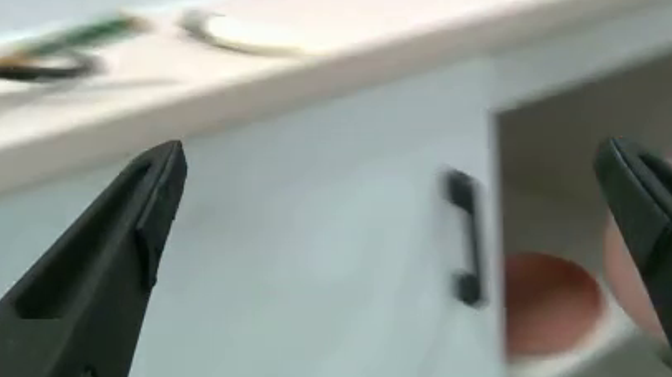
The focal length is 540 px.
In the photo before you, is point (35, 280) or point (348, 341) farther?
point (348, 341)

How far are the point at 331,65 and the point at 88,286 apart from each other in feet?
0.722

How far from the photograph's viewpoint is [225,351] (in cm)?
31.7

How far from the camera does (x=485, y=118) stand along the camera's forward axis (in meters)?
0.361

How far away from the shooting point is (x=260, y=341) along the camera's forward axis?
32.6 cm

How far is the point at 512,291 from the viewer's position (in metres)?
0.607

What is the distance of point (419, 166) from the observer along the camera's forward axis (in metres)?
0.345

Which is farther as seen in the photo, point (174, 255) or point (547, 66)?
point (547, 66)

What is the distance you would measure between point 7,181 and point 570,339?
1.756 ft

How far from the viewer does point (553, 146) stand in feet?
2.584

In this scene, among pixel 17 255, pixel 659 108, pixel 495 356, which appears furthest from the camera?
pixel 659 108

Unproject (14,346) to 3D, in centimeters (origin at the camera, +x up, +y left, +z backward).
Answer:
(-2.1, 4.3, -7.5)

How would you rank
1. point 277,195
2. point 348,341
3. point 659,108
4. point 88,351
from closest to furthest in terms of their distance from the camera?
point 88,351, point 277,195, point 348,341, point 659,108

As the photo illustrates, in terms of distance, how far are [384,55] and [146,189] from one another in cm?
21.4

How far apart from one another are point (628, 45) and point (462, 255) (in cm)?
21.8

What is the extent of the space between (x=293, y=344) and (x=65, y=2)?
1.820 feet

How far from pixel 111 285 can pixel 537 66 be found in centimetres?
35.0

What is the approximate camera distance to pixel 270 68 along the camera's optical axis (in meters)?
0.279

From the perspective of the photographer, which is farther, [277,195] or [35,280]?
[277,195]

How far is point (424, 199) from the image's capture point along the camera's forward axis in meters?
0.355

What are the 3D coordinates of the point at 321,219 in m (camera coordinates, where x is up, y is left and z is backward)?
(-0.018, 0.007, -0.321)

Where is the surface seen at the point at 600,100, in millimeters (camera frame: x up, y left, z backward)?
(114, -342, -694)

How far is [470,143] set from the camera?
359 millimetres
